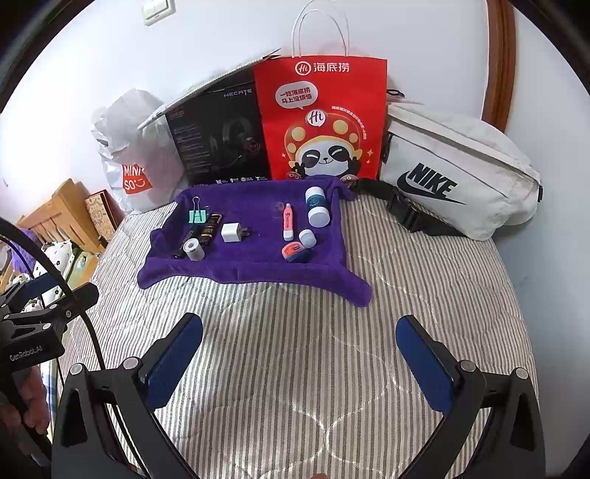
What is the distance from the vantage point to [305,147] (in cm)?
40.6

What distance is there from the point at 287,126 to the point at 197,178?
258 mm

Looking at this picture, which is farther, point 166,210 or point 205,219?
point 166,210

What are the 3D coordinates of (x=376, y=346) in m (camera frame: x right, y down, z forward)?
(0.098, 0.121, 0.259)

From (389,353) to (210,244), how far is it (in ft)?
1.121

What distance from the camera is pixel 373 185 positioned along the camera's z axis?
432 mm

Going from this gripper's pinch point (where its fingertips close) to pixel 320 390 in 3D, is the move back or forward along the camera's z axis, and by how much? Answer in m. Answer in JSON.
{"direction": "forward", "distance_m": 0.100}

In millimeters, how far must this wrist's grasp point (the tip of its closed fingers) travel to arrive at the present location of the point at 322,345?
164

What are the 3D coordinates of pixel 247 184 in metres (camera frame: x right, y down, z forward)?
(-0.108, -0.138, 0.446)

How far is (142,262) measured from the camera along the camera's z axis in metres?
0.389

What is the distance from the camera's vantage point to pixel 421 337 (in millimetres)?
80

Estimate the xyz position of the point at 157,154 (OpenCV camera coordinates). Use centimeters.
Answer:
(-31.3, -21.1, 39.6)

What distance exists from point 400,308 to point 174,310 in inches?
13.47

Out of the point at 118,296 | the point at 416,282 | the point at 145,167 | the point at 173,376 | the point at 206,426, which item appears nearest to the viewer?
the point at 173,376

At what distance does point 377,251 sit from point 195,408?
1.173 feet

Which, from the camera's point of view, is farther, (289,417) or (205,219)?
(205,219)

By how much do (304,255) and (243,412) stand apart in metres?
0.235

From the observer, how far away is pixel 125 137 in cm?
31.6

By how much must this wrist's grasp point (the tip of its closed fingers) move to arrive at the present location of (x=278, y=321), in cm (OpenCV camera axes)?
(-3.0, 5.9, 16.6)

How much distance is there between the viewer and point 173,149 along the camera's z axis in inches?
16.95

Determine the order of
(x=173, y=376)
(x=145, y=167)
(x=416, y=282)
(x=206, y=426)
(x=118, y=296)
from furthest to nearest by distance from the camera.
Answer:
(x=145, y=167)
(x=118, y=296)
(x=416, y=282)
(x=206, y=426)
(x=173, y=376)

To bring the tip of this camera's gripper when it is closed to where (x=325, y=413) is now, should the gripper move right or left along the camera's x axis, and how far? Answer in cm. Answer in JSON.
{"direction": "right", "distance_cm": 2.8}

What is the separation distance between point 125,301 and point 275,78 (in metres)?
0.487

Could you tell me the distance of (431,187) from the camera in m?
0.354

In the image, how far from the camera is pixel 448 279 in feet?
1.000

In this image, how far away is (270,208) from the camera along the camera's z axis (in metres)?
0.436

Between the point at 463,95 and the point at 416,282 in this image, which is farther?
the point at 463,95
